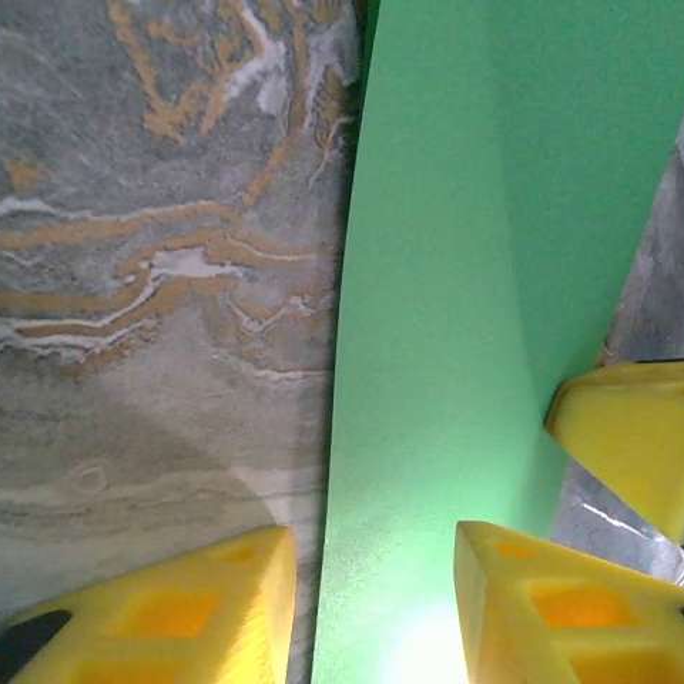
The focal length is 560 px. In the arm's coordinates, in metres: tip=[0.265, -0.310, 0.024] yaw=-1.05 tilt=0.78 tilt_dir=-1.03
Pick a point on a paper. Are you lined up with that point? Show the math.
Paper: pixel (499, 257)
Where the gripper would land if it went straight down: (332, 523)
Error right in the picture ≈ 0.041 m
Error up in the picture ≈ 0.041 m
Picture right, in the arm's axes = (cos(yaw), sin(yaw)) = (cos(-1.05), sin(-1.05)) = (0.498, -0.867)
Picture up, in the arm's axes = (-sin(yaw), cos(yaw)) = (0.867, 0.498)
Move = error right × picture right + error up × picture up = 0.041 × (0.498, -0.867) + 0.041 × (0.867, 0.498) = (0.056, -0.015) m
Target = tip + move = (0.265, -0.310) + (0.056, -0.015) = (0.321, -0.325) m
Length of the move = √(0.056² + (-0.015)²) = 0.058 m
Lined up (within 0.02 m)? 0.058 ≥ 0.02, so no
